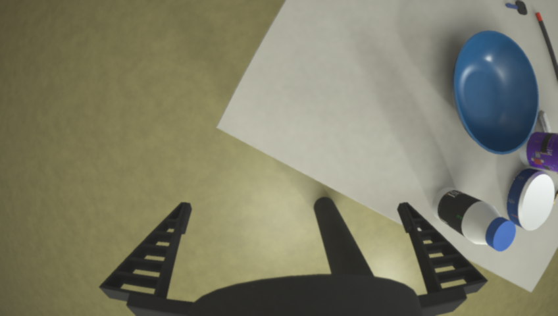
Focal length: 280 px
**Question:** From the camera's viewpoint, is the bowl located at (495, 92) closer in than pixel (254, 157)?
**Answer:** Yes.

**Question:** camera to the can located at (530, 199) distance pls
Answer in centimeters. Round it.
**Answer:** 27 centimeters.

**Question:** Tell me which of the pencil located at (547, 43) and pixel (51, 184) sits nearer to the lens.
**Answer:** The pencil located at (547, 43).

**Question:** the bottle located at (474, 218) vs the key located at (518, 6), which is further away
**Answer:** The key.

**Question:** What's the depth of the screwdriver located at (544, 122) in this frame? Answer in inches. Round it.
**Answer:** 11 inches.

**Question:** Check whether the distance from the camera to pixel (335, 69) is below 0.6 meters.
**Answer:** Yes.

